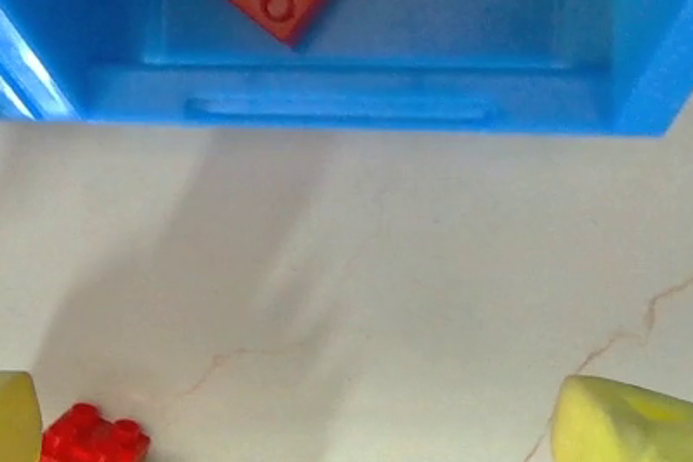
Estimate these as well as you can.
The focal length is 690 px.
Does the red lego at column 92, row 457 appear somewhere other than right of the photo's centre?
Yes
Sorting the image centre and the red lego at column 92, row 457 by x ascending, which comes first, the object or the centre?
The object
